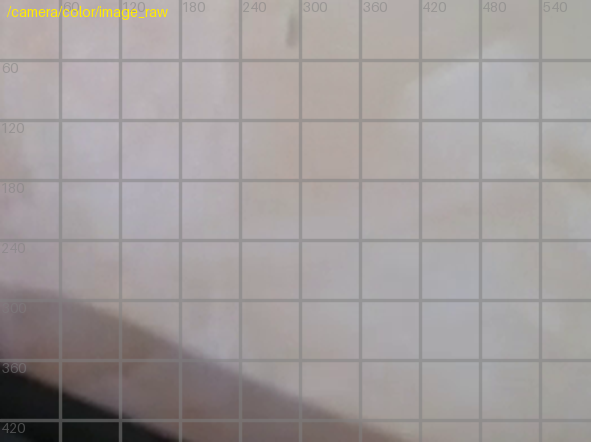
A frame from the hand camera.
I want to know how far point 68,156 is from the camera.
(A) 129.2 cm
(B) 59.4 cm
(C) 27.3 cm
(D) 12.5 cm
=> (D)
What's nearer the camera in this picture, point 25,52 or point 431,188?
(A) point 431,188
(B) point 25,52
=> (A)
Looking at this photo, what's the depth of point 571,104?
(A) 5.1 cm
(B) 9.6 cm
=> (B)
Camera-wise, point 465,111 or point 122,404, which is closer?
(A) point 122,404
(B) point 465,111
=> (B)
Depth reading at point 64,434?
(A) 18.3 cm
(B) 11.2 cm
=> (B)
